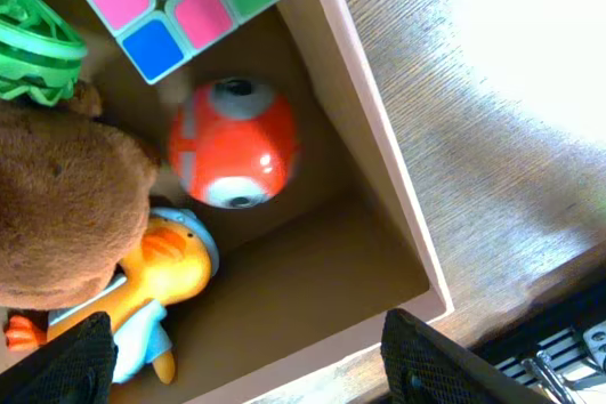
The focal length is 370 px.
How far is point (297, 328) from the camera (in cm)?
16.0
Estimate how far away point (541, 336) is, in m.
0.306
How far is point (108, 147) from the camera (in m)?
0.152
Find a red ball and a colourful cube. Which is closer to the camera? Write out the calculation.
Red ball: pixel (234, 146), depth: about 15.2 cm
Colourful cube: pixel (166, 25), depth: about 12.0 cm
Compare the depths: 12.0 < 15.2
Closer to the camera: colourful cube
